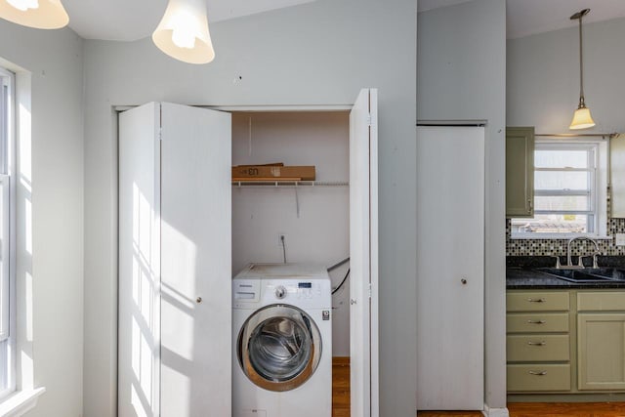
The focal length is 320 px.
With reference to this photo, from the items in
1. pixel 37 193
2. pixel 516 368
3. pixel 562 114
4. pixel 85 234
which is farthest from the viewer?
pixel 562 114

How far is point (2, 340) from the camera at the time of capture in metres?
1.54

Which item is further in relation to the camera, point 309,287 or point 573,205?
point 573,205

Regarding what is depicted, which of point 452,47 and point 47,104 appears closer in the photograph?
point 47,104

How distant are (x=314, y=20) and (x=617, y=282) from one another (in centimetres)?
281

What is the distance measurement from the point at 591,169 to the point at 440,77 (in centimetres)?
186

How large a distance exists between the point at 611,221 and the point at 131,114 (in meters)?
3.91

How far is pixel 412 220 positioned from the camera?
194 cm

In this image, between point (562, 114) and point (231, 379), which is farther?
point (562, 114)

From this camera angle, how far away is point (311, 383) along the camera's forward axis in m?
1.98

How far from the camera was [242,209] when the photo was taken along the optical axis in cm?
281

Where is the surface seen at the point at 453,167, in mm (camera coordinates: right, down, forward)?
(995, -289, 2244)

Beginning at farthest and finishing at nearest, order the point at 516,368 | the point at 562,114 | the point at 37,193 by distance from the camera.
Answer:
the point at 562,114 → the point at 516,368 → the point at 37,193

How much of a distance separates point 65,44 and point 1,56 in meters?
0.43

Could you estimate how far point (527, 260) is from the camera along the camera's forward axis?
2797 millimetres

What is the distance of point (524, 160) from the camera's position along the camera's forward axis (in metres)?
2.48

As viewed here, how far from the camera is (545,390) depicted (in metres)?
2.31

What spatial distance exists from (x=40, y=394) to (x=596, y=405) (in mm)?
3572

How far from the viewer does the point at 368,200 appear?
1518 millimetres

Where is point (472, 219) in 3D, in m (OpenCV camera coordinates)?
(1.13, 0.08, 2.24)

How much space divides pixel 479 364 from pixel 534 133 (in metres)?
1.89

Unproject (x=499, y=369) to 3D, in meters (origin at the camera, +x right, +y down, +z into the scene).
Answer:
(1.30, 1.12, 2.21)

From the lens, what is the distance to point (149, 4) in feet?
5.55
